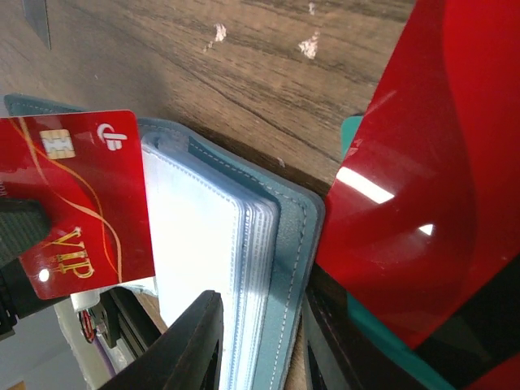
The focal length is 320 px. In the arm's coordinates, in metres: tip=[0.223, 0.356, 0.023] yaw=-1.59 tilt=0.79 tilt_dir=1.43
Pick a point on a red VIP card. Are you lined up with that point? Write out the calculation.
Red VIP card: pixel (76, 162)
Going straight down, the gripper lands at: (272, 303)
Error right in the picture ≈ -0.072 m
Error up in the picture ≈ 0.037 m
Picture right, in the arm's axes = (cos(yaw), sin(yaw)) = (cos(-1.59), sin(-1.59)) = (-0.019, -1.000)
Picture up, in the arm's axes = (-sin(yaw), cos(yaw)) = (1.000, -0.019)
Move = error right × picture right + error up × picture up = -0.072 × (-0.019, -1.000) + 0.037 × (1.000, -0.019) = (0.038, 0.071) m
New position = tip + move = (0.223, 0.356) + (0.038, 0.071) = (0.261, 0.427) m
Distance to move = √(0.038² + 0.071²) = 0.081 m
Lined up (within 0.02 m)? 0.081 ≥ 0.02, so no
